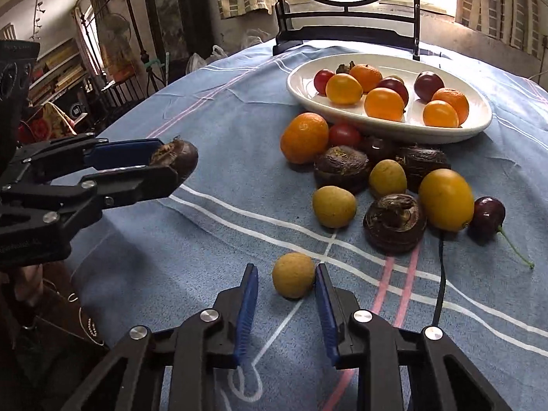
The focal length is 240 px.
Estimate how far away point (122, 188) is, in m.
0.096
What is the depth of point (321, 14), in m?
0.442
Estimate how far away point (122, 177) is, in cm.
9.9
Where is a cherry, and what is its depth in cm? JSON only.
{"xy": [488, 214], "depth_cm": 11.2}
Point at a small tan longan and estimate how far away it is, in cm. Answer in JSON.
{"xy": [293, 275], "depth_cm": 11.4}
